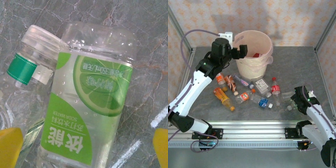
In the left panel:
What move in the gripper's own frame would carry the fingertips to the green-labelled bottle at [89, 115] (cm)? 0.1 cm to the right, 1.2 cm up and 0.4 cm forward
